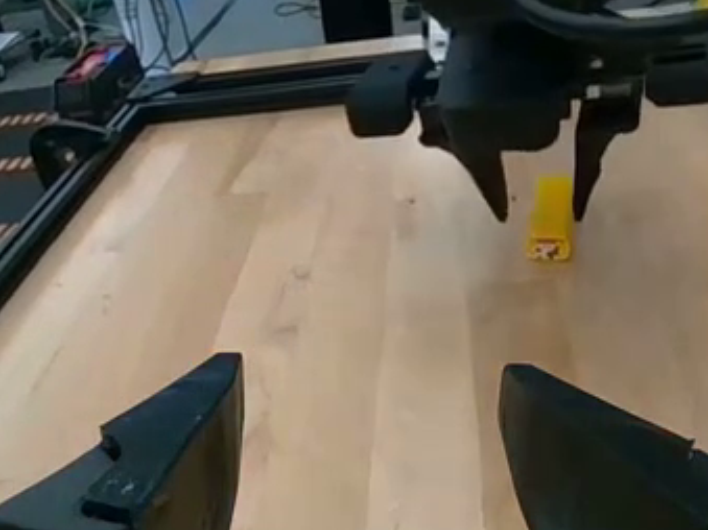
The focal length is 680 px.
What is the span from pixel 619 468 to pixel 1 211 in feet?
8.79

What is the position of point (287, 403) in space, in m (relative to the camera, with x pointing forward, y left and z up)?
(0.328, 0.033, -0.068)

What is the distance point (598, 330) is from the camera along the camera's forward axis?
0.34 m

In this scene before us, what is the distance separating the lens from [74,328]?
0.40 metres

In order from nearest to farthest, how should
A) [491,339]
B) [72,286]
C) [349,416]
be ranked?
[349,416] < [491,339] < [72,286]

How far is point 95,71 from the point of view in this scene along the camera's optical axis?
2380mm

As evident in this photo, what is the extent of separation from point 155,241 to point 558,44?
30.1 centimetres

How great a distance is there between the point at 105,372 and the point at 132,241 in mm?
137

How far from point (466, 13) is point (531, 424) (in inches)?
7.62

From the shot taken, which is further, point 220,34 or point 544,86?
point 220,34

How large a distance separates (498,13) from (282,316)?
0.20 m

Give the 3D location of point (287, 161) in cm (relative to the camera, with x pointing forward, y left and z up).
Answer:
(54.3, 5.4, 8.2)

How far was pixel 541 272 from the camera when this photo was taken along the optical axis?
0.39m

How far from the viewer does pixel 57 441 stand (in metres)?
0.33

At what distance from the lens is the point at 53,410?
34.4 cm

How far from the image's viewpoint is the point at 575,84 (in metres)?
0.30

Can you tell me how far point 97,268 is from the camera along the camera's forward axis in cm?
45.2

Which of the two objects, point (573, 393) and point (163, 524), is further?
point (573, 393)

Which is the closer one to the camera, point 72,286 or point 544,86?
point 544,86

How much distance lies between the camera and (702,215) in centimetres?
40.8

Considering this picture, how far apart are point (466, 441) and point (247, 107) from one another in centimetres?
43.6

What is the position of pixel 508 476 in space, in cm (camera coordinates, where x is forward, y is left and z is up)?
(27.9, -6.3, -8.7)

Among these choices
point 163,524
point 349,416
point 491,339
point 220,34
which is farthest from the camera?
point 220,34
